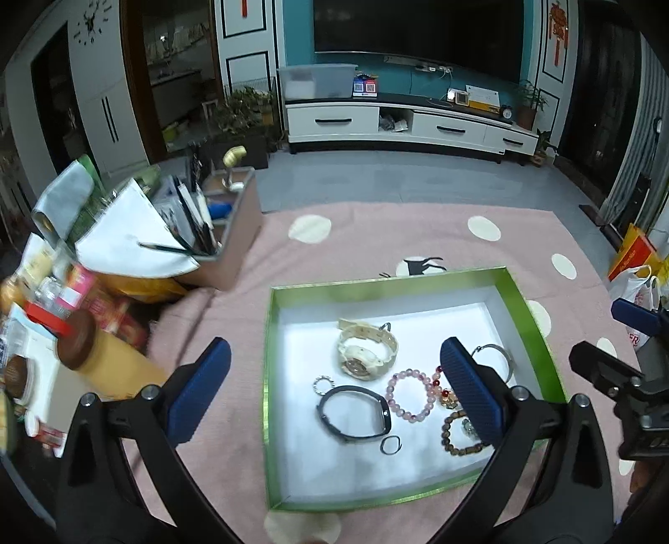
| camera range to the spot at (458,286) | 27.6 cm |
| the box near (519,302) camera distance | 23.7 cm |
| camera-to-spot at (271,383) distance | 19.9 cm |
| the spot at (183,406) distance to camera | 6.4 cm |
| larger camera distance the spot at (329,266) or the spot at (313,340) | the spot at (329,266) |
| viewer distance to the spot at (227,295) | 33.1 cm |
